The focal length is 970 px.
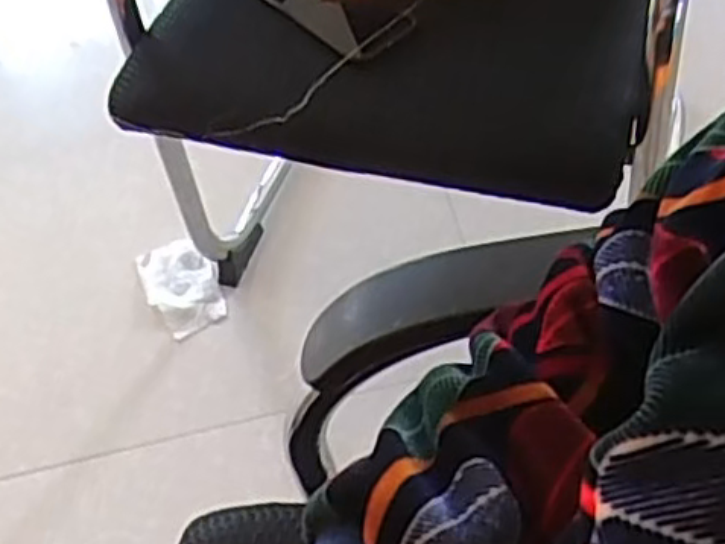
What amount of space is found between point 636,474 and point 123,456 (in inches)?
37.75

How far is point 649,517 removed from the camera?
0.805 feet

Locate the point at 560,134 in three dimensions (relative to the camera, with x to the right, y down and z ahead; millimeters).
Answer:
(172, -120, 835)

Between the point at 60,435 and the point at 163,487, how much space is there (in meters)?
0.156

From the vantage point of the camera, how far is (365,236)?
1184 millimetres

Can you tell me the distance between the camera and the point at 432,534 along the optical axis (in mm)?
321

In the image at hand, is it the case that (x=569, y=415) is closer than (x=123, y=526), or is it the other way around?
(x=569, y=415)

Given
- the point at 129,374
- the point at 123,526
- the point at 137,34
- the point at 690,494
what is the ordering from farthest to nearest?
the point at 129,374, the point at 123,526, the point at 137,34, the point at 690,494

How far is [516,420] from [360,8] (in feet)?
2.039

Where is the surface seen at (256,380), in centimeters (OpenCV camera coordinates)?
(-12.8, 13.0, 117.4)

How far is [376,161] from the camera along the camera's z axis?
816 millimetres

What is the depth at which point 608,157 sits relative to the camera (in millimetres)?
830

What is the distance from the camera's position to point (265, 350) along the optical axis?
120.8cm

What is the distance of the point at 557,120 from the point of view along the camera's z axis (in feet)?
2.746

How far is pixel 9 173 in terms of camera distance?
1478 millimetres

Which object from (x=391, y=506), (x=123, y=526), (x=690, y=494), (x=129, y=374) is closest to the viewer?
(x=690, y=494)

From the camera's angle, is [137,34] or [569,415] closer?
[569,415]

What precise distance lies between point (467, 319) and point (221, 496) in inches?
27.47

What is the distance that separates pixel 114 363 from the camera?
1.208 meters

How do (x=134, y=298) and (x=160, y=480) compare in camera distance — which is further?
(x=134, y=298)

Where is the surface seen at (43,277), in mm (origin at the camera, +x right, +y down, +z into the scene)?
(-441, 7, 1351)

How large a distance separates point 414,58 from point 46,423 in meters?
0.637

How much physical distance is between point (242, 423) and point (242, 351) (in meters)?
0.100
